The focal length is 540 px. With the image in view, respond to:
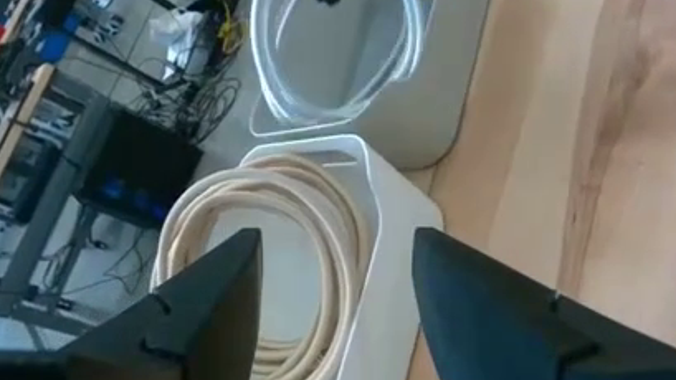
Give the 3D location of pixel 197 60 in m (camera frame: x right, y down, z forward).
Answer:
(-0.853, -0.785, 3.130)

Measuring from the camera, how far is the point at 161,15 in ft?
11.542

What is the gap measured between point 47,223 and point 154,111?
93.8 centimetres

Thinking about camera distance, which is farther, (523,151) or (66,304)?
(66,304)

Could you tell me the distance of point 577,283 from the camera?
273mm

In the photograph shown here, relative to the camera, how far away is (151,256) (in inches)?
102.69

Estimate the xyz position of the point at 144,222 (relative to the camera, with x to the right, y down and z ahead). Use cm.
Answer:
(-96.5, 16.1, 259.5)

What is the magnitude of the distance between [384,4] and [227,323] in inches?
17.26

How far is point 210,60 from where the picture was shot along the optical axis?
3.152 metres

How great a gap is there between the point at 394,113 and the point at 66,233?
10.114ft

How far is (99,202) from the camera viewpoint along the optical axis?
245.0cm

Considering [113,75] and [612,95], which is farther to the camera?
[113,75]

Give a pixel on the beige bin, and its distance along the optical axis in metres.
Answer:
(385,210), 0.300 metres

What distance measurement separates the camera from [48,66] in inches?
98.43

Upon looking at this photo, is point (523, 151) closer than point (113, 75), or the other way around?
point (523, 151)

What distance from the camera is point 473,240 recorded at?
12.75 inches

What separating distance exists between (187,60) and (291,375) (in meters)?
3.051

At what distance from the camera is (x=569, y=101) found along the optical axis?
0.313 m
